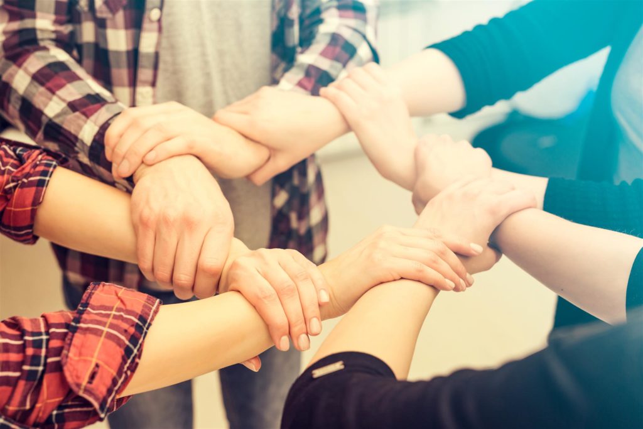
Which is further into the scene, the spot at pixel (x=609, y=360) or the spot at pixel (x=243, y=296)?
the spot at pixel (x=243, y=296)
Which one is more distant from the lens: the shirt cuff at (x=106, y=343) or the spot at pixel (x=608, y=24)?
the spot at pixel (x=608, y=24)
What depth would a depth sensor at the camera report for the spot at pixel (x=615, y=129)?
102.2 cm
